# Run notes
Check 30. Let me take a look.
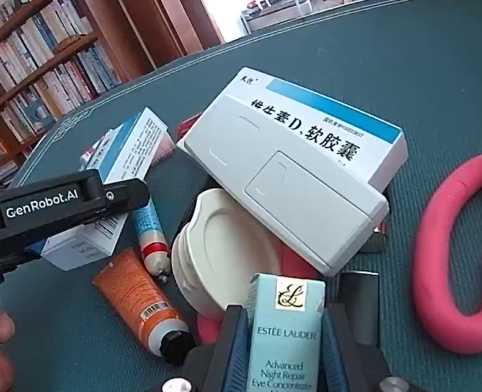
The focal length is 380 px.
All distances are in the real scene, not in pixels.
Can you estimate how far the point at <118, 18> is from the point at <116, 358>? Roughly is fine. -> Around 146 centimeters, point to point.
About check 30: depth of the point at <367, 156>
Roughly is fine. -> I'd estimate 16 centimeters.
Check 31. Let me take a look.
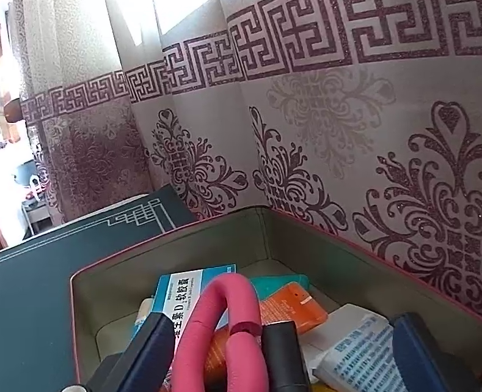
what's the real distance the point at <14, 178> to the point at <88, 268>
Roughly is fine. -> Around 310 centimeters, point to point.
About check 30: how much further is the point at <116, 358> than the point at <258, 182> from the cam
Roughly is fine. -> Close to 3 centimeters.
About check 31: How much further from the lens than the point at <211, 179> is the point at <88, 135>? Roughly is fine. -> 22 centimeters more distance.
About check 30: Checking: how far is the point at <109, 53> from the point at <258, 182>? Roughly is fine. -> Somewhere around 132 centimeters.
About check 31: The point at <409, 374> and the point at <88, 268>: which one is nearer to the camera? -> The point at <409, 374> is closer to the camera.
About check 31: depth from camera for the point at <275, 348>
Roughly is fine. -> Roughly 15 centimeters.
